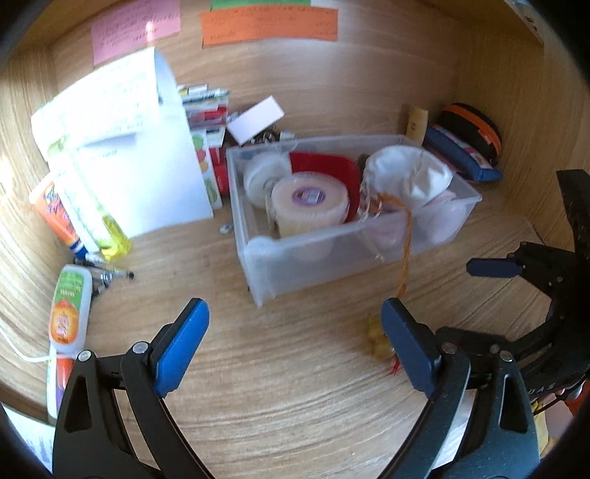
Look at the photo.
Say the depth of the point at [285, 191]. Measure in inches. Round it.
Close to 8 in.

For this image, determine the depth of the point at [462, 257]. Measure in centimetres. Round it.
Looks like 24 cm.

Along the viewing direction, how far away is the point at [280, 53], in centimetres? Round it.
Maybe 27 cm.

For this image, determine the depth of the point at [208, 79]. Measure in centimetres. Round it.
Looks like 25 cm.

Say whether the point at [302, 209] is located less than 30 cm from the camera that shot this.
Yes.

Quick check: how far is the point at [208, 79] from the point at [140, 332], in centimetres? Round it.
Just about 34 cm.

